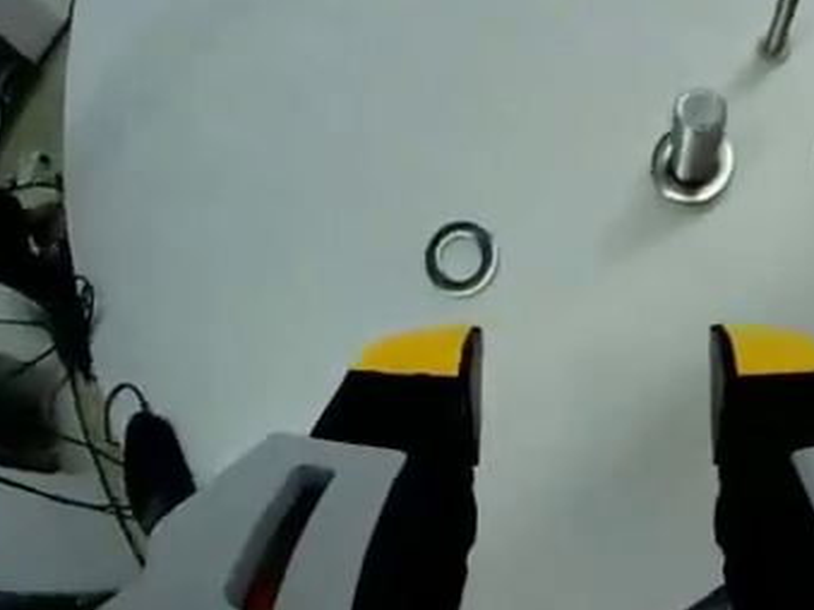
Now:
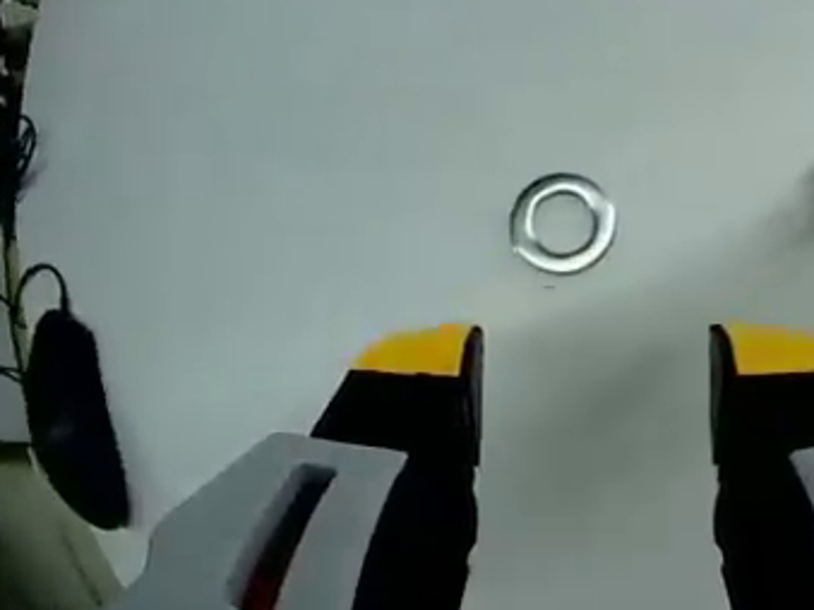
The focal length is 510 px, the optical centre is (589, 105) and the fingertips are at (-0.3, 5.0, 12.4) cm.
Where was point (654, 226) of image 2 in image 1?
[528, 247]
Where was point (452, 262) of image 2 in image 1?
[393, 303]
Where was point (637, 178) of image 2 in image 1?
[509, 214]
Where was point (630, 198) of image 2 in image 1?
[507, 227]
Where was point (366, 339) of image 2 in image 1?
[363, 344]
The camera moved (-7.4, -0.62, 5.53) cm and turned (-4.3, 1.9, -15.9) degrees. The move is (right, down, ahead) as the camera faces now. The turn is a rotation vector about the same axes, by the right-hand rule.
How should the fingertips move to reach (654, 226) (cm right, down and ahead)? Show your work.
Same point in image 1: (528, 247)
Lens distortion: small
Without the rotation = (528, 247) rotated by (4.3, -1.9, 15.9) degrees = (481, 184)
Disparity in x = 481 − 654 = -173 px
Pixels from centre = 481 − 589 = -108 px
Depth = (focal length × move right − pixels from centre × move ahead) ÷ disparity = (510 × (-7.4) − (-108) × 5.53) ÷ (-173) = (-3774 − (-597.24)) ÷ (-173) = -3176.76 ÷ (-173) = 18.4 cm
Right of the camera ≈ 2.4 cm
Down from the camera ≈ 4.5 cm
From the fingertips = (right, down, depth) − fingertips = (2.4, 4.5, 18.4) − (-0.3, 5.0, 12.4) = (2.7, -0.5, 6.0) cm
Between the fingers? no
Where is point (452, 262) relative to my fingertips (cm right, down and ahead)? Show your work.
Same point in image 1: (393, 303)
Lens distortion: too large to triangulate
Estimated depth ≈ 16.8 cm
Right of the camera ≈ -4.8 cm
Down from the camera ≈ 5.5 cm
From the fingertips = (right, down, depth) − fingertips = (-4.8, 5.5, 16.8) − (-0.3, 5.0, 12.4) = (-4.5, 0.5, 4.4) cm
Between the fingers? no
